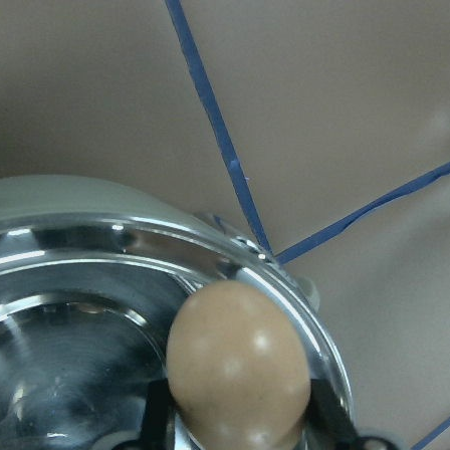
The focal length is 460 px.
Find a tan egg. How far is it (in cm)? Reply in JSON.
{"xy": [236, 359], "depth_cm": 13.8}
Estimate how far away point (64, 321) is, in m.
0.215
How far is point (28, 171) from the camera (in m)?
0.252
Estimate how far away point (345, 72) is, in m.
0.315
